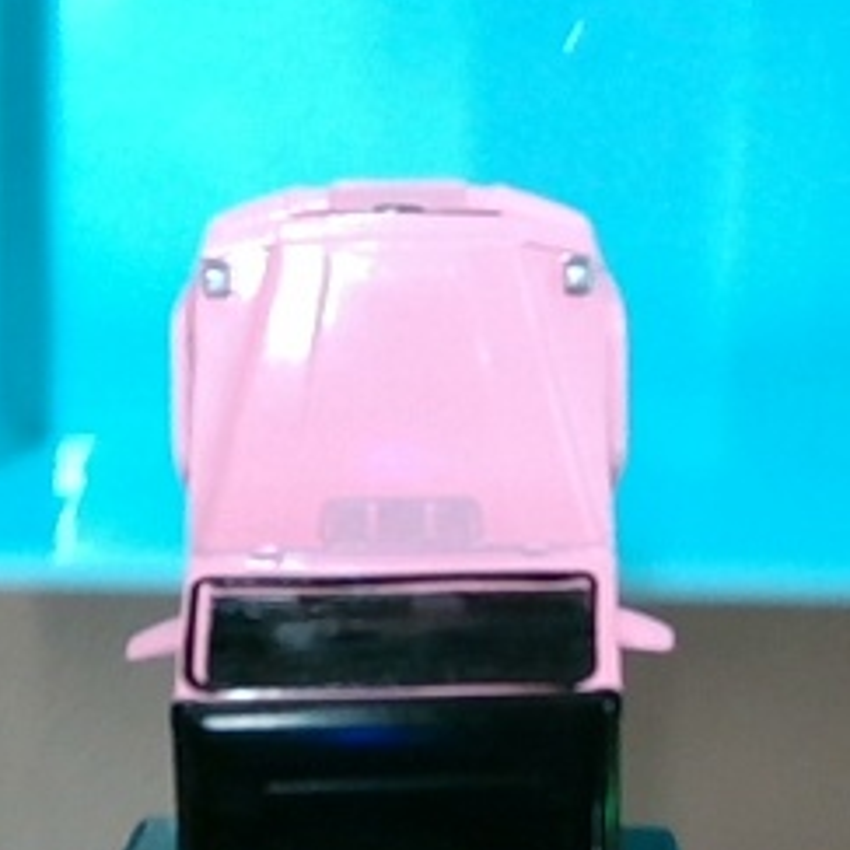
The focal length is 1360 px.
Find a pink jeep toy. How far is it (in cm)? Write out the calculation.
Pixel: (397, 348)
Edge pixels: (391, 182), (401, 689)
Size in the image = √((401 - 391)² + (689 - 182)²) = 507 px
Real size ≈ 5.8 cm
Depth = focal length × real size / size in the image = 1360 × 5.8 / 507 = 15.6 cm
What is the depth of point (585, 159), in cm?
36.3
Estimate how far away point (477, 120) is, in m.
0.358
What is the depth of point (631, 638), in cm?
18.0
